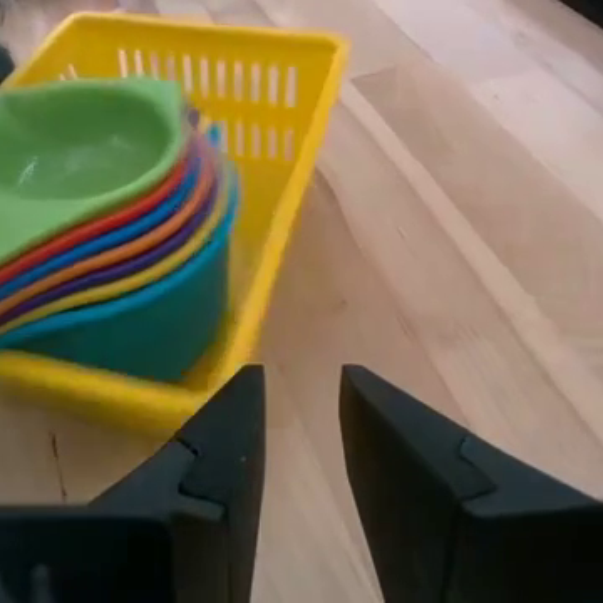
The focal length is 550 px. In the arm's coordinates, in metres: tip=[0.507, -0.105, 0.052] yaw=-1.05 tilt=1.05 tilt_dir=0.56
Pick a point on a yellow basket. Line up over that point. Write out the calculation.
Yellow basket: pixel (258, 74)
Going straight down, the gripper lands at: (313, 496)
Offset right in the picture ~ -0.011 m
Offset up in the picture ~ 0.137 m
Picture right, in the arm's axes = (cos(yaw), sin(yaw)) = (cos(-1.05), sin(-1.05)) = (0.498, -0.867)
Picture up, in the arm's axes = (-sin(yaw), cos(yaw)) = (0.867, 0.498)
Move = offset right * picture right + offset up * picture up = -0.011 * (0.498, -0.867) + 0.137 * (0.867, 0.498) = (0.113, 0.078) m
Target = tip + move = (0.507, -0.105) + (0.113, 0.078) = (0.620, -0.027) m
Distance to move = sqrt(0.113**2 + 0.078**2) = 0.137 m
Lined up to begin with (within 0.02 m)? 0.137 >= 0.02, so no
